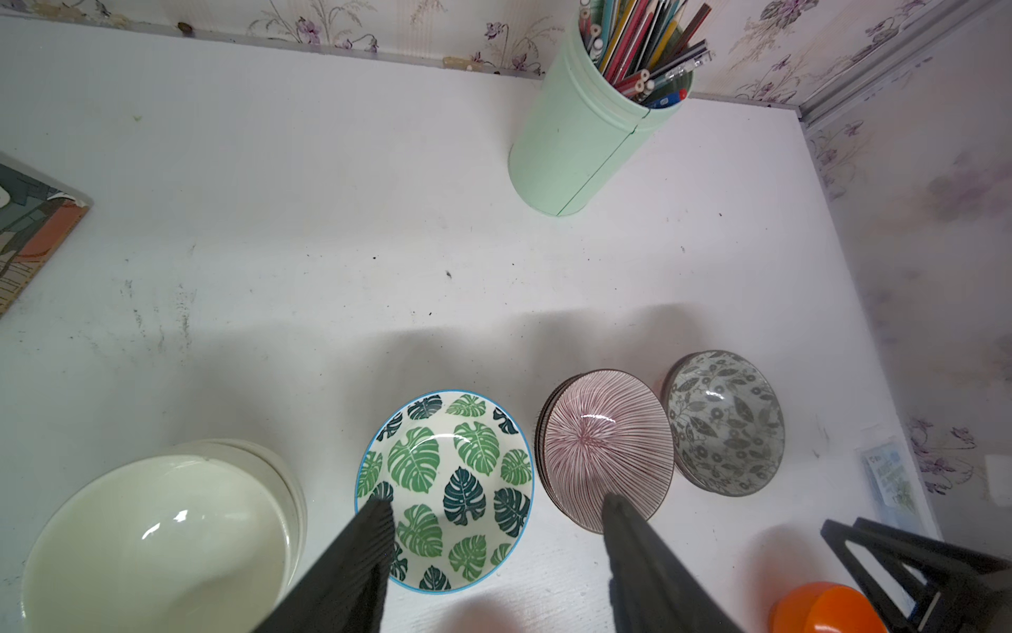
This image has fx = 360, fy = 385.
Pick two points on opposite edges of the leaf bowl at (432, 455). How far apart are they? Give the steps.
True size ~ 12.1 cm
Edge pixels: (404, 406), (491, 571)
Apparent size = sqrt((491 - 404)**2 + (571 - 406)**2) = 187 px
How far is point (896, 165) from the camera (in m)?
0.541
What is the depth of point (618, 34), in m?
0.279
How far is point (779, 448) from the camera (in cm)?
31.7
